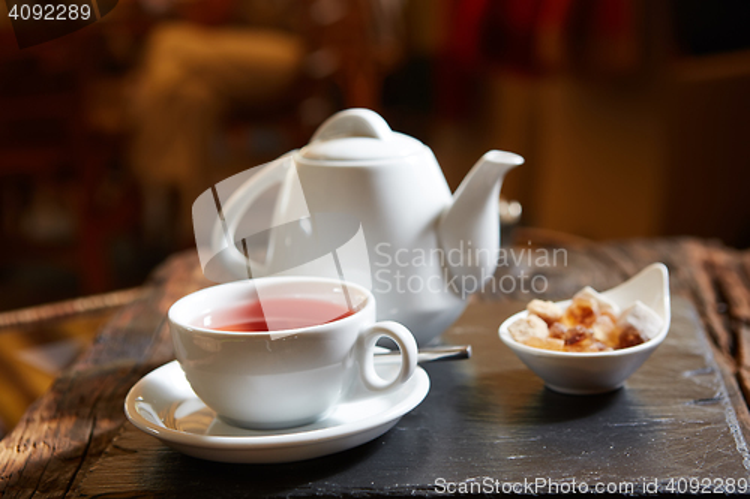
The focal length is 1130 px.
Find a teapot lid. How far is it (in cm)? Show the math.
Pixel: (359, 138)
Opposite edges: (312, 138), (423, 144)
Size in the image = √((423 - 312)² + (144 - 138)²) = 111 px
Real size ≈ 6.8 cm
Depth = focal length × real size / size in the image = 1130 × 6.8 / 111 = 69.2 cm
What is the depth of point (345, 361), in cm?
58.2
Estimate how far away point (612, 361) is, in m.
0.622
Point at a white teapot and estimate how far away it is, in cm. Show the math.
Pixel: (368, 221)
Opposite edges: (194, 206), (497, 236)
Size in the image = √((497 - 194)² + (236 - 206)²) = 304 px
Real size ≈ 18.3 cm
Depth = focal length × real size / size in the image = 1130 × 18.3 / 304 = 68.0 cm
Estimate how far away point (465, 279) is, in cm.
68.9
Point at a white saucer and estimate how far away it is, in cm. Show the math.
Pixel: (242, 445)
Opposite edges: (128, 418), (410, 409)
Size in the image = √((410 - 128)² + (418 - 409)²) = 282 px
Real size ≈ 14.6 cm
Depth = focal length × real size / size in the image = 1130 × 14.6 / 282 = 58.5 cm
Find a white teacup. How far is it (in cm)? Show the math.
Pixel: (282, 355)
Opposite edges: (177, 352), (414, 349)
Size in the image = √((414 - 177)² + (352 - 349)²) = 237 px
Real size ≈ 12.0 cm
Depth = focal length × real size / size in the image = 1130 × 12.0 / 237 = 57.2 cm
